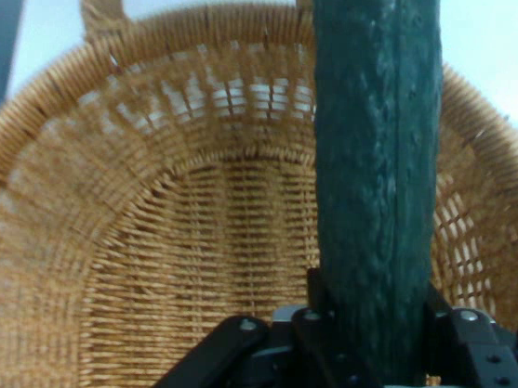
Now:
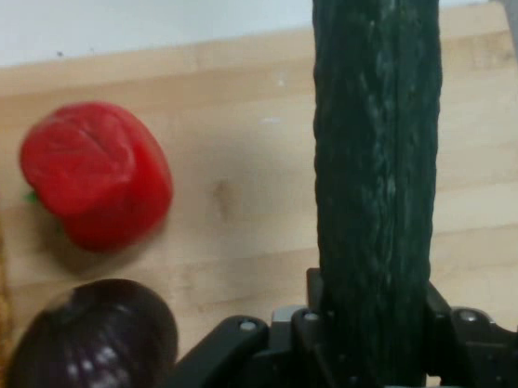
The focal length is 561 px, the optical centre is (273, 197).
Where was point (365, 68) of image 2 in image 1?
moved
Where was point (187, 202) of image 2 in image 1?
out of view
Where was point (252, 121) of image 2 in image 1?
out of view
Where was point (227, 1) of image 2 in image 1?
out of view
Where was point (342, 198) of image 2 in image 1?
moved
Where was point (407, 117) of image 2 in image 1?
moved
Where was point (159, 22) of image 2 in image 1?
out of view
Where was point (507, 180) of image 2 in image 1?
out of view
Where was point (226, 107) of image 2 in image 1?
out of view
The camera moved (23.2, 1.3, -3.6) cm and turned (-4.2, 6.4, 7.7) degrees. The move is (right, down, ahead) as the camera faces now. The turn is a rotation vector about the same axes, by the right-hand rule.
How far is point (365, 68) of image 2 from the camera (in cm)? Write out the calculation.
Match in image 1: it moved, so can't triangulate
Depth ≈ 12.8 cm
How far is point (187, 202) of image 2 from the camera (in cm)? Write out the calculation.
Match in image 1: out of view, so can't triangulate
Depth ≈ 32.5 cm
